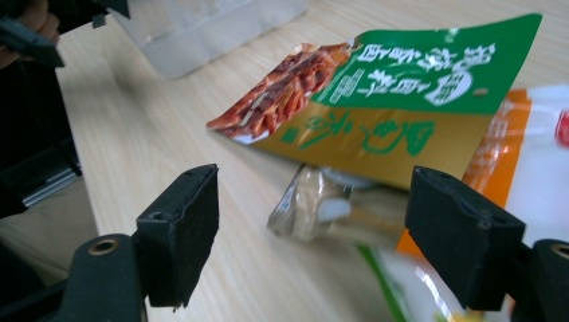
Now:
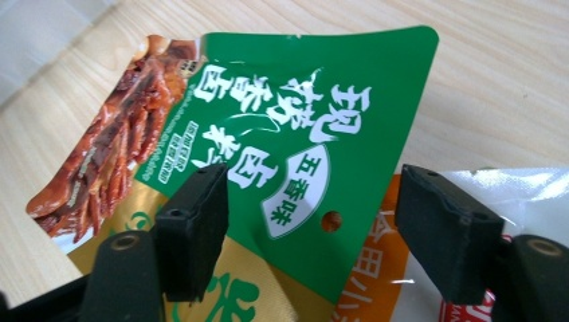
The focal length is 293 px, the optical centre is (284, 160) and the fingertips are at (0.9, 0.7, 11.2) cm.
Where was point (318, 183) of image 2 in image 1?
[465, 83]
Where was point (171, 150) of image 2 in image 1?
[341, 85]
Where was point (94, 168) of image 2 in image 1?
[269, 101]
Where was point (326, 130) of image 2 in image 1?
[464, 65]
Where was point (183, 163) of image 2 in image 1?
[350, 91]
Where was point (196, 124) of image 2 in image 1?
[363, 70]
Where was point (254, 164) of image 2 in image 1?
[410, 85]
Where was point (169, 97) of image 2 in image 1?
[334, 63]
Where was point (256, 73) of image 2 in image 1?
[407, 46]
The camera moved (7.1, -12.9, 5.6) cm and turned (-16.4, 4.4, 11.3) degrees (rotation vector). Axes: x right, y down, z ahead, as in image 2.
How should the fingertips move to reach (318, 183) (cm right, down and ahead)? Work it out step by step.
Match in image 1: (465, 83)
Lens distortion: small
With the camera's turn undone = (465, 83) rotated by (16.4, -4.4, -11.3) degrees = (430, -48)
Shift in y = -48 - 183 = -231 px
Pixels from centre = -48 - 160 = -208 px
Depth = (focal length * move down - pixels from centre * move ahead) / shift = (293 * (-12.9) - (-208) * 5.6) / (-231) = (-3779.7 - (-1164.8)) / (-231) = -2614.9 / (-231) = 11.3 cm
Right of the camera = (x - centre x) * depth / focal length = (318 - 284) * 11.3 / 293 = 1.3 cm
Down from the camera = (y - centre y) * depth / focal length = (183 - 160) * 11.3 / 293 = 0.9 cm
From the fingertips = (right, down, depth) - fingertips = (1.3, 0.9, 11.3) - (0.9, 0.7, 11.2) = (0.4, 0.2, 0.1) cm
Would closing now pinch that exact spot? yes
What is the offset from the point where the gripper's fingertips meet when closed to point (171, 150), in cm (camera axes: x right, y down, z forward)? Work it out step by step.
Match in image 1: (341, 85)
Lens distortion: small
With the camera's turn undone = (341, 85) rotated by (16.4, -4.4, -11.3) degrees = (297, -22)
Shift in y = -22 - 150 = -172 px
Pixels from centre = -22 - 160 = -182 px
Depth = (focal length * move down - pixels from centre * move ahead) / shift = (293 * (-12.9) - (-182) * 5.6) / (-172) = (-3779.7 - (-1019.2)) / (-172) = -2760.5 / (-172) = 16.0 cm
Right of the camera = (x - centre x) * depth / focal length = (171 - 284) * 16.0 / 293 = -6.2 cm
Down from the camera = (y - centre y) * depth / focal length = (150 - 160) * 16.0 / 293 = -0.5 cm
From the fingertips = (right, down, depth) - fingertips = (-6.2, -0.5, 16.0) - (0.9, 0.7, 11.2) = (-7.1, -1.2, 4.8) cm
Would closing now pinch that exact spot? no
